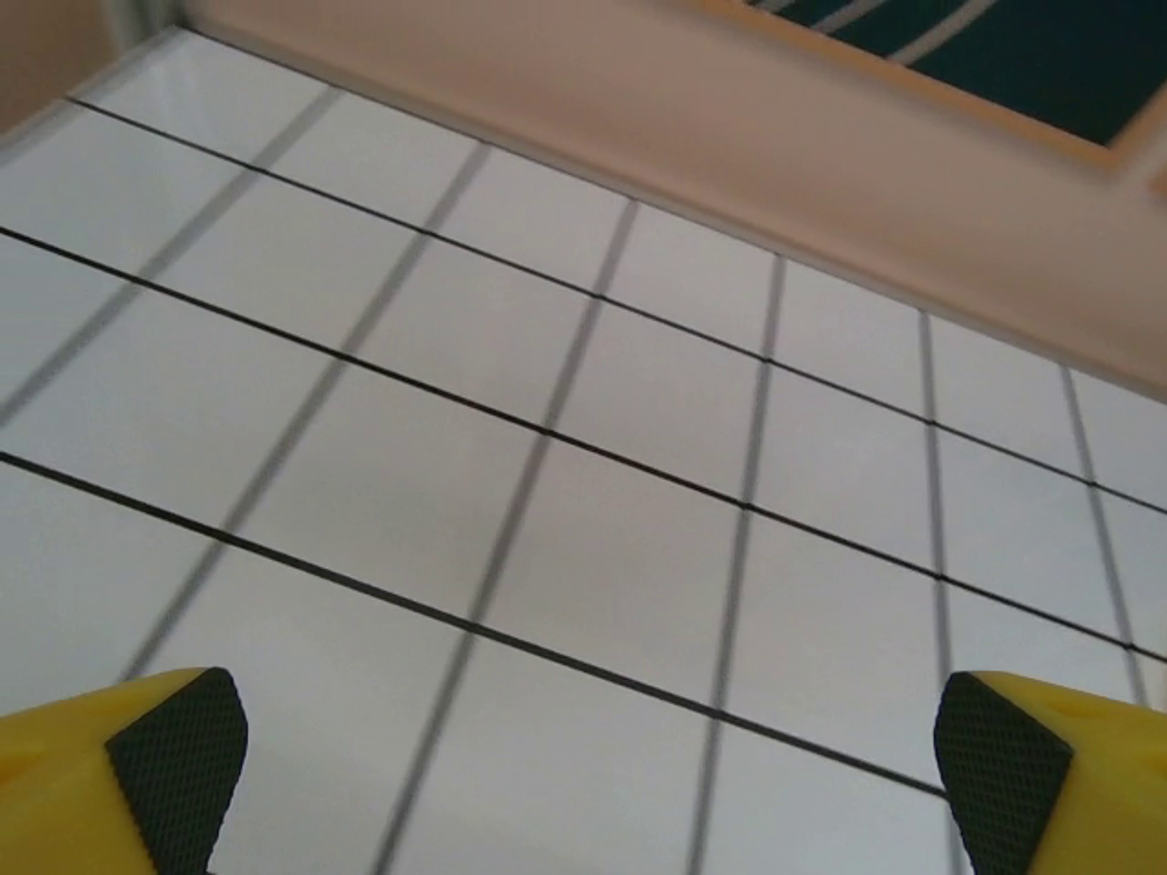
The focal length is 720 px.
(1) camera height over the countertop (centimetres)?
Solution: 26.6cm
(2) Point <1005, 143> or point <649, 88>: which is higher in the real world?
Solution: point <1005, 143>
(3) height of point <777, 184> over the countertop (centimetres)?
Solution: 2.5cm
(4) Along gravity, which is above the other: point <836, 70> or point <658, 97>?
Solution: point <836, 70>
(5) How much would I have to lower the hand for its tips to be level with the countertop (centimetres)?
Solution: 17.3cm
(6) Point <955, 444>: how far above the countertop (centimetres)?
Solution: 0.0cm
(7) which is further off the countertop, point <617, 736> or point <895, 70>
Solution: point <895, 70>
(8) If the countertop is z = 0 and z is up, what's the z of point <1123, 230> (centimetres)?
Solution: 7.5cm
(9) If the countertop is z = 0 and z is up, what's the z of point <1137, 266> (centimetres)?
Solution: 5.8cm
